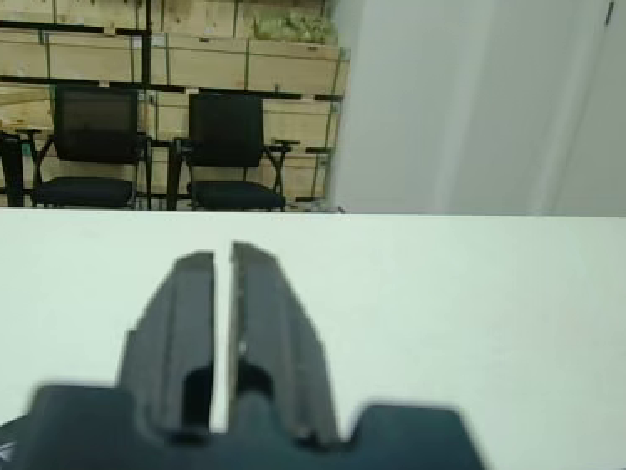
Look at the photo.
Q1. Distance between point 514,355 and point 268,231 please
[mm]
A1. 316 mm

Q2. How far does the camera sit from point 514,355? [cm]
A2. 35.8 cm

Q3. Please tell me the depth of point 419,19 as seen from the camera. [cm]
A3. 274.2 cm

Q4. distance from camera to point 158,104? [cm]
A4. 263.4 cm

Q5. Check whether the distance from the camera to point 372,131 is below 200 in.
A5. Yes

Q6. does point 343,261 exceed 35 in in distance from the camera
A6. No

